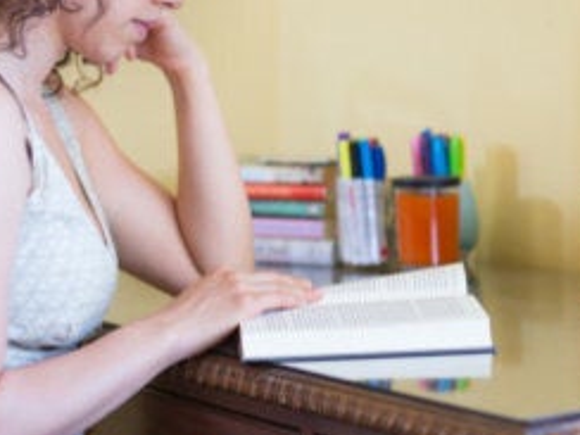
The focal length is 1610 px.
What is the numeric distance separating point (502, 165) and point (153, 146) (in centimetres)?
58

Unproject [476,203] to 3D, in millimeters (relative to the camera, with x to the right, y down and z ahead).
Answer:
(231, -18, 1991)

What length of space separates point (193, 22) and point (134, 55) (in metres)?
0.61

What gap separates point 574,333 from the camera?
143 cm

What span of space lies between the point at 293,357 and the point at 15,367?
0.26 m

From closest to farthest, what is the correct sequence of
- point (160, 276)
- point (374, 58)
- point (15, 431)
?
point (15, 431) < point (160, 276) < point (374, 58)

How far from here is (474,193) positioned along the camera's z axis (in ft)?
6.53

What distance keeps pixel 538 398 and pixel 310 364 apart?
243mm

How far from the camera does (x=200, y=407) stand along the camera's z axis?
1.47 metres

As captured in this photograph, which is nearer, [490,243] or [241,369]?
[241,369]

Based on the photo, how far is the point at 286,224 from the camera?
6.54ft

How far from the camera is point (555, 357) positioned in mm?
1314

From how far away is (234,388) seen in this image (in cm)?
137

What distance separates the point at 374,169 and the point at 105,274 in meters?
0.50

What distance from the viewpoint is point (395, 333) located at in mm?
1340

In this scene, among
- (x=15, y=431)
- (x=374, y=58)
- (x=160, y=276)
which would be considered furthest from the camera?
(x=374, y=58)

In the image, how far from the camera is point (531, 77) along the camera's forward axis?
1884mm

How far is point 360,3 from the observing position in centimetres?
216

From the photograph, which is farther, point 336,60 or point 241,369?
point 336,60

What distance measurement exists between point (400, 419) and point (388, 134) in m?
0.99

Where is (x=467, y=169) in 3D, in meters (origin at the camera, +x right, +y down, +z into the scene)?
(0.22, -0.06, 2.01)

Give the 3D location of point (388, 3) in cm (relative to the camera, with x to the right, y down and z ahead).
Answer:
(13, -28, 211)

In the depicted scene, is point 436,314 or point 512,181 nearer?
point 436,314
